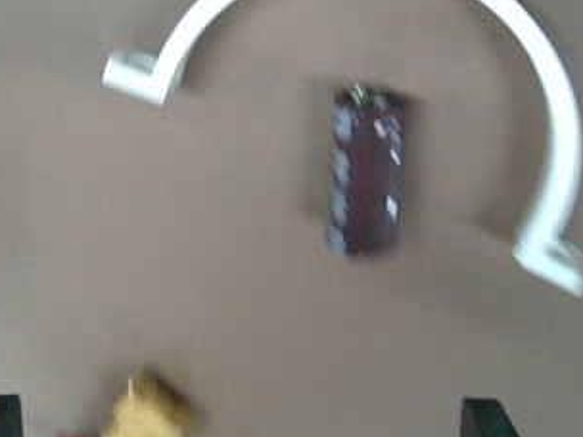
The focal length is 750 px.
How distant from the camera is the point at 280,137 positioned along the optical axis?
302 mm

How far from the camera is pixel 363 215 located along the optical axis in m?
0.286

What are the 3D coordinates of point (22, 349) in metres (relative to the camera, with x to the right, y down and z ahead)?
(-0.134, 0.065, 0.375)

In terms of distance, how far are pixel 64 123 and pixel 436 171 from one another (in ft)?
0.518

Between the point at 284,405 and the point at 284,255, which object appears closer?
the point at 284,255

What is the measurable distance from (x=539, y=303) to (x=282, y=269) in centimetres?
11.0

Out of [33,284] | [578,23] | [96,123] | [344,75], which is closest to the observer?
[578,23]

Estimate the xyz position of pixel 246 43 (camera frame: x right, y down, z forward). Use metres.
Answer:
(-0.018, -0.069, 0.287)

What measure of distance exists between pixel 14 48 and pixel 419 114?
169 mm

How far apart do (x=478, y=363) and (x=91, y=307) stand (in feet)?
0.591

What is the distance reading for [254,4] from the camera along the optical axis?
11.01 inches

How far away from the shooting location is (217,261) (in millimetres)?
333

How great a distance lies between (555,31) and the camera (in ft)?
0.872

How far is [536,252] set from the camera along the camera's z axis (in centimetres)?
27.8

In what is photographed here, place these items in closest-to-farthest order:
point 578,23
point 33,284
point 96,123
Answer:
point 578,23 < point 96,123 < point 33,284

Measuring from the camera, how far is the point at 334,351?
34.4 cm

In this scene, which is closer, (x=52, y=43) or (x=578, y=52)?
(x=578, y=52)

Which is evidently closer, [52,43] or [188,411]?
[52,43]

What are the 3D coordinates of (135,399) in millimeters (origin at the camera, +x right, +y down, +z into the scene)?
(-73, 84, 353)

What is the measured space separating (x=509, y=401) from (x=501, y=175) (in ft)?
0.360

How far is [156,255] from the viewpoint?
0.337m

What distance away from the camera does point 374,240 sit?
292 millimetres

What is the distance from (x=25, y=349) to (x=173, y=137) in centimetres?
14.5
